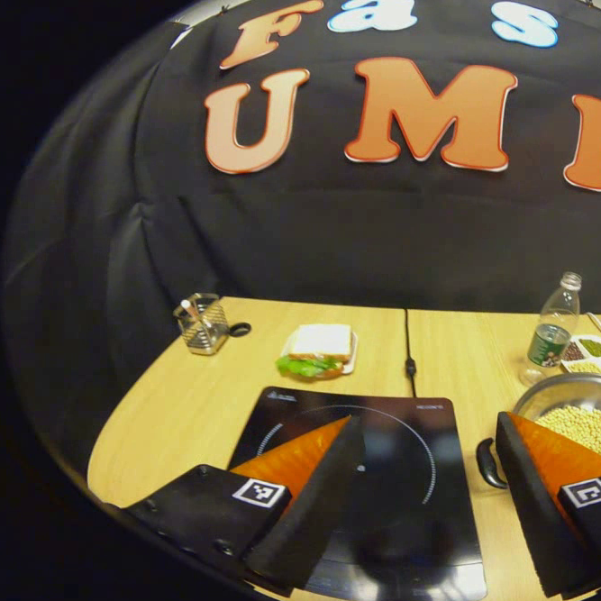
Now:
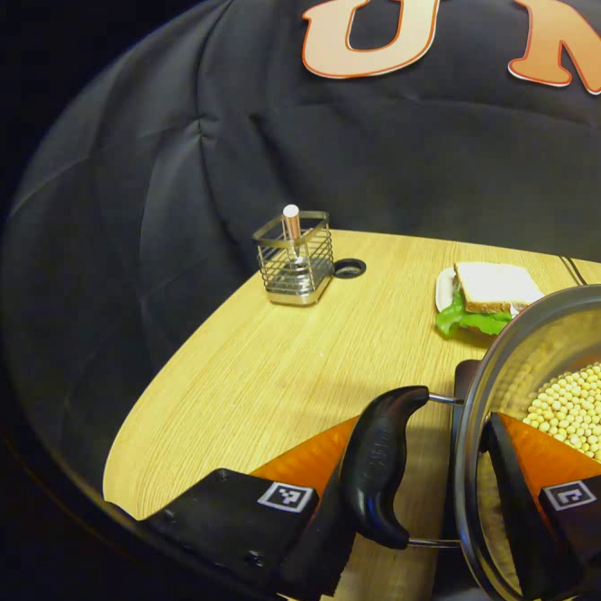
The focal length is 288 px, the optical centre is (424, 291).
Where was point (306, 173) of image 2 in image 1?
[220, 247]
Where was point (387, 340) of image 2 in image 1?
[255, 380]
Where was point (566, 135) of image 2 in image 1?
[405, 202]
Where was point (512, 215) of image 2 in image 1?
[371, 277]
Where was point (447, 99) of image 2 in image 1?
[305, 187]
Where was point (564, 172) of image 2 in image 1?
[408, 235]
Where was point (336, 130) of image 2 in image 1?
[233, 217]
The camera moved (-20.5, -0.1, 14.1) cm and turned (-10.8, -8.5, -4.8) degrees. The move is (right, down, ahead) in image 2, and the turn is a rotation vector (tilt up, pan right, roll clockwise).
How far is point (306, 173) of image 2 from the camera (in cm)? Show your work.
Same point in image 1: (220, 247)
Lens distortion: too large to triangulate
Estimated depth ≈ 56.5 cm
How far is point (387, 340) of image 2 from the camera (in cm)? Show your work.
Same point in image 1: (255, 380)
Lens distortion: too large to triangulate
Estimated depth ≈ 37.6 cm
